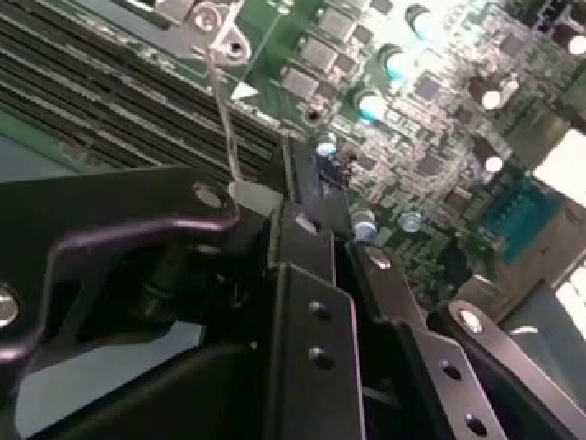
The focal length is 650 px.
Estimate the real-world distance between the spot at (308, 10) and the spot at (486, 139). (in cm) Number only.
7.2
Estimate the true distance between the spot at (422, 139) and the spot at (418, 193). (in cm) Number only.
2.0
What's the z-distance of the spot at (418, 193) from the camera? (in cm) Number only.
22.7
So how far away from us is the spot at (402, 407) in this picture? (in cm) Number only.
9.2
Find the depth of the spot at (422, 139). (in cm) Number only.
21.7
